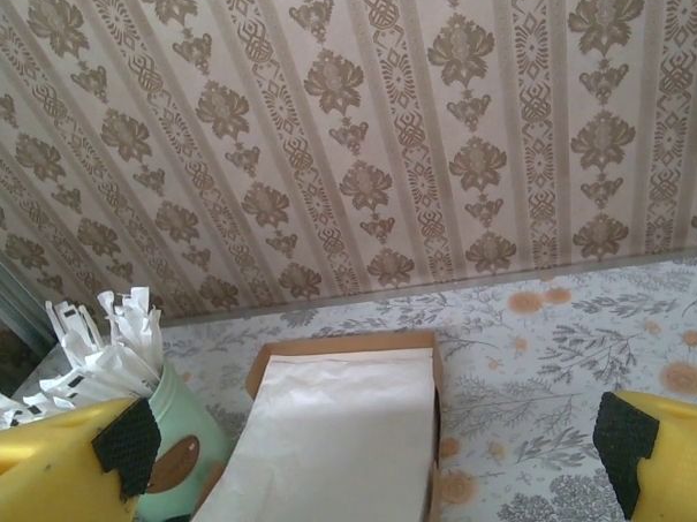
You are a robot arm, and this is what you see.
- Still short of the brown cardboard box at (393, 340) after the jaws advance 160 millimeters straight ahead? Answer yes or no.
- yes
- L/R offset to the brown cardboard box from the tips?
- Something like 26 millimeters to the right.
